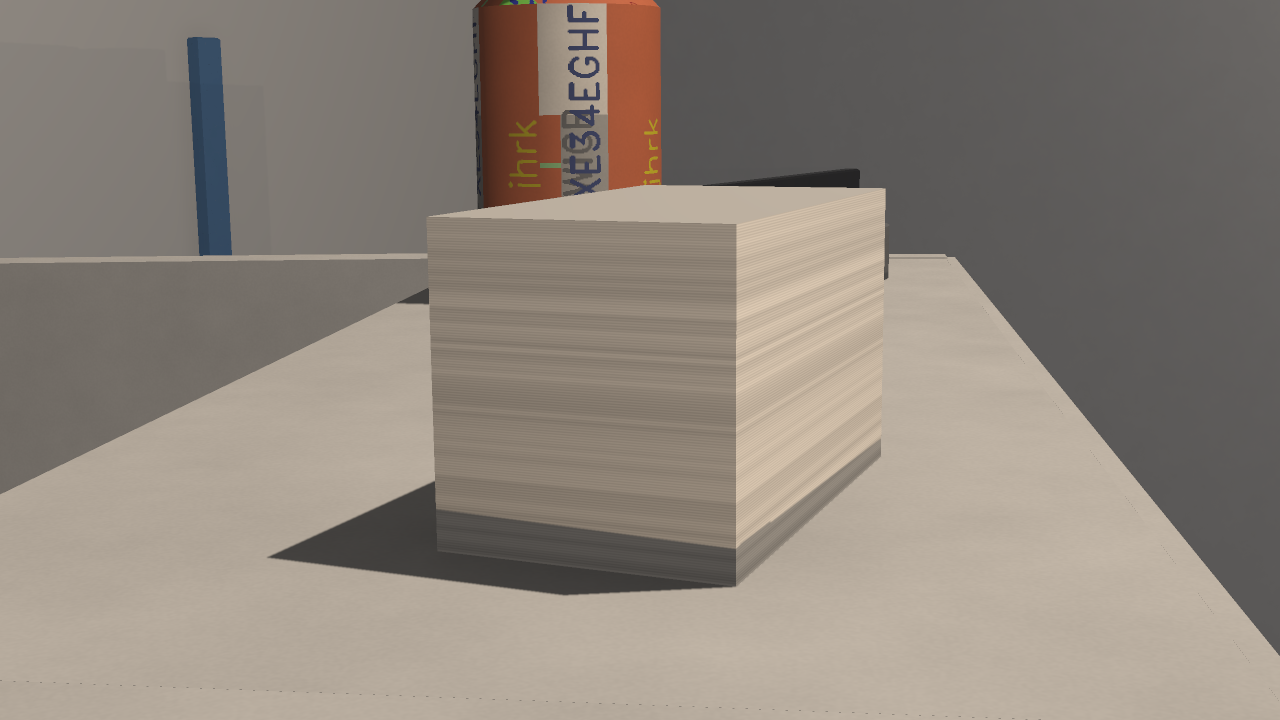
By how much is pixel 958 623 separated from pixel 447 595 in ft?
0.219

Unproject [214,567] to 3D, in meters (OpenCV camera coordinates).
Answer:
(-0.060, 0.030, 0.217)

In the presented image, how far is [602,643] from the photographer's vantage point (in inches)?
7.31

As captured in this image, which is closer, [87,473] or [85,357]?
[87,473]

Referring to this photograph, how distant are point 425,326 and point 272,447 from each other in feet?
0.515

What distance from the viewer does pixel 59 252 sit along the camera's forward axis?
268.5 cm

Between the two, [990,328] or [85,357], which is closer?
[990,328]

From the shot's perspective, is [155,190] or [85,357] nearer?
[85,357]

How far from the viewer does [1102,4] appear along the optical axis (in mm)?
3194

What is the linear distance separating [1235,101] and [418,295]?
2.905 m

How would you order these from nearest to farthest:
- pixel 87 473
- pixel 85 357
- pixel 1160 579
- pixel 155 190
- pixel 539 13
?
pixel 1160 579 → pixel 87 473 → pixel 539 13 → pixel 85 357 → pixel 155 190

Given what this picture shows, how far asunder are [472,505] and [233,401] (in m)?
0.135

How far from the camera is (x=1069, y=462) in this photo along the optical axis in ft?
0.901

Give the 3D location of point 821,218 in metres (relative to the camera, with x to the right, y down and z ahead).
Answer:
(0.028, -0.022, 0.235)

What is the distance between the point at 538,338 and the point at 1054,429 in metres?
0.132

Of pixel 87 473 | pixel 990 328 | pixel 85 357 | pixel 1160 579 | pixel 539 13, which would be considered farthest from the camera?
pixel 85 357

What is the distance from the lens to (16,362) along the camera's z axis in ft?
2.143

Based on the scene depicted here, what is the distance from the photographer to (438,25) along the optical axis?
3479 mm

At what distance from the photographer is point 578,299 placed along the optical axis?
0.685 feet

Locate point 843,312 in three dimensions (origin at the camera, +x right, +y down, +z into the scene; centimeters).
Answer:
(3.3, -0.8, 25.0)

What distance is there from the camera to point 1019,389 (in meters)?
0.343

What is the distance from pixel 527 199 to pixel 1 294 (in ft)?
0.949

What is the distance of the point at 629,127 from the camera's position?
482mm
